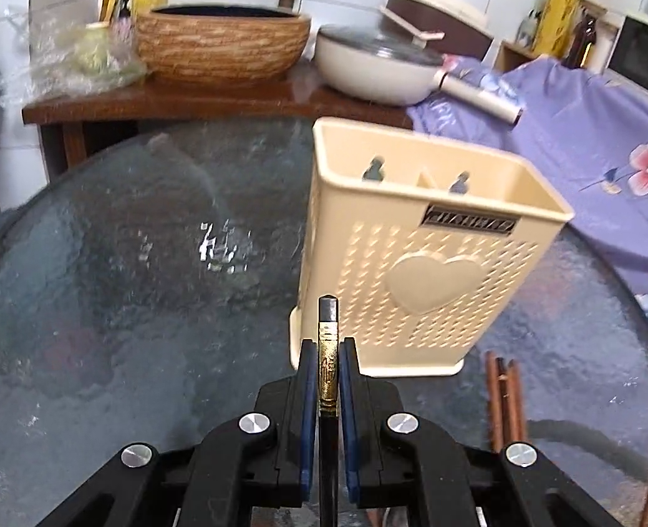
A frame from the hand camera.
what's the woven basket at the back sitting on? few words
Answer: a brown wooden surface
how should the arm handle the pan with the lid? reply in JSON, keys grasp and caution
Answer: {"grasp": "hold the long handle firmly and keep the pan level", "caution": "the lid may slide off if tilted"}
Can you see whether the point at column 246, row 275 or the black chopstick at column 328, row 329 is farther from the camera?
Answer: point at column 246, row 275
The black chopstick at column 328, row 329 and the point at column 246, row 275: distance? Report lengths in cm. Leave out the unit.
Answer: 21.1
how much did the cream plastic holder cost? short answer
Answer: can't tell from the photo
